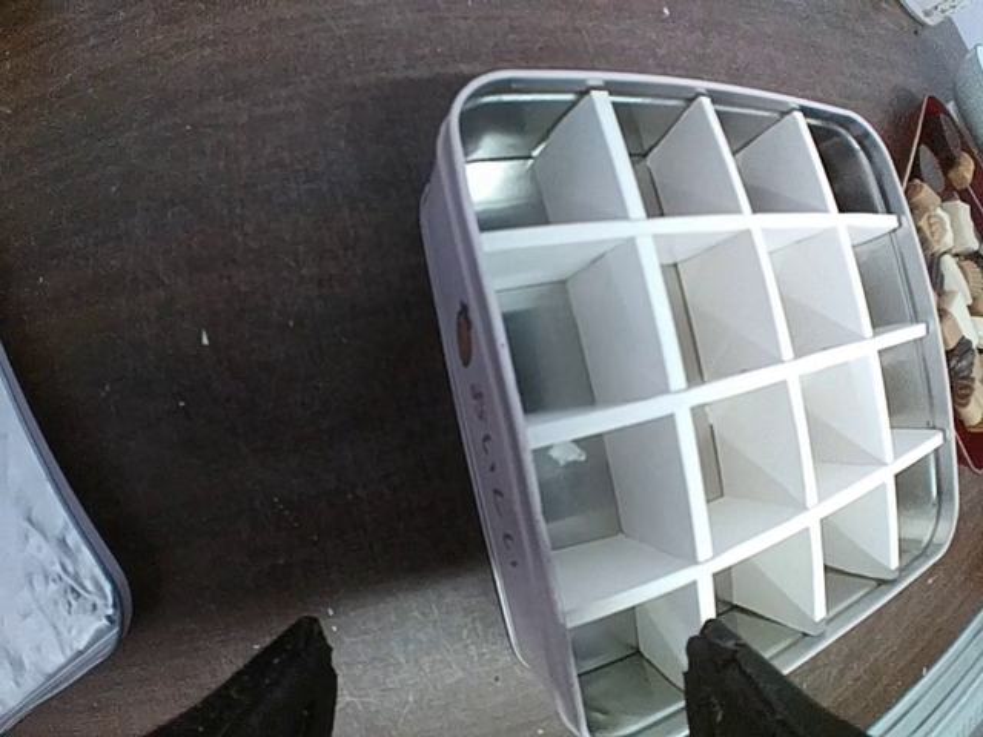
(1) the move, not forward, that aims the claw at the tray near (684, 295)? Report lengths in inches.
Solution: 2.5 inches to the right, 1.6 inches up
(2) In gripper-forward terms, how far away is the tray near (684, 295) from the tips? Report lengths in inches.
Solution: 4.6 inches
